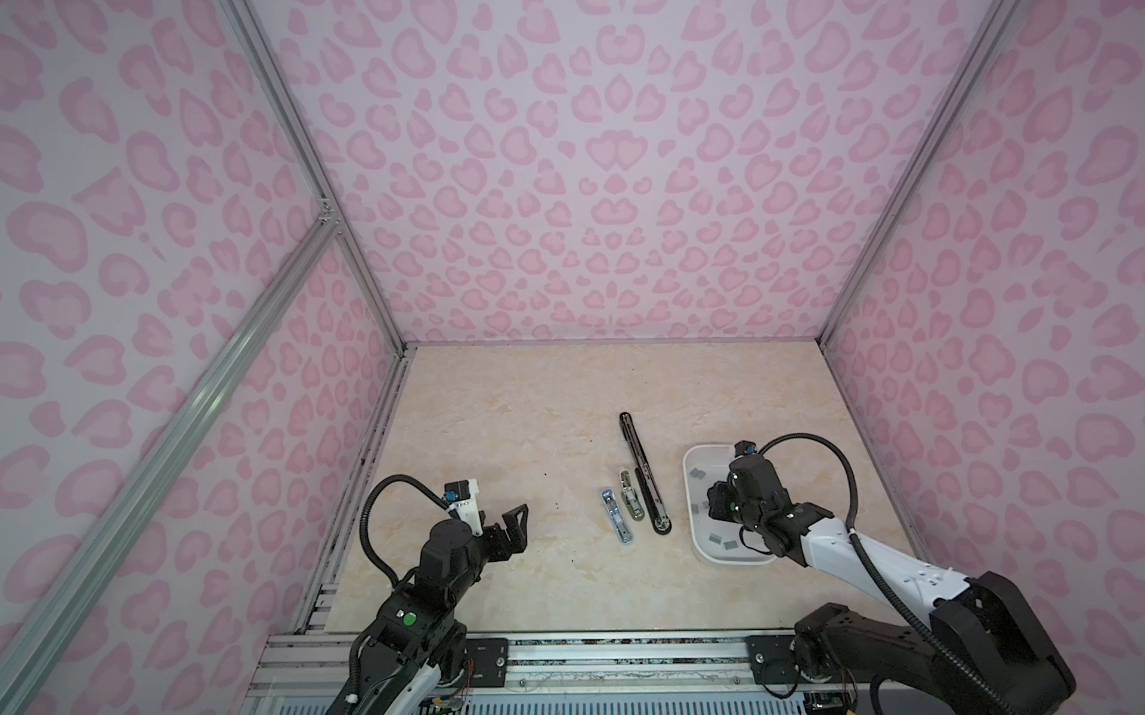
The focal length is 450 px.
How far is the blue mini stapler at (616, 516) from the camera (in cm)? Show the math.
Edge pixels: (604, 488), (627, 544)
Real span ≈ 11.7 cm
Span in pixels = √((627 - 604)² + (544 - 488)²) = 61 px
Depth = focal length · real span / span in pixels = 450 · 11.7 / 61 = 86.3 cm
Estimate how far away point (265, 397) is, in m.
0.789
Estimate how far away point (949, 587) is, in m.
0.456
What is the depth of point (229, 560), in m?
0.707
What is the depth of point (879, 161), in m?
0.892
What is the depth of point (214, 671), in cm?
67.3
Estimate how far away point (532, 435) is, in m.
1.053
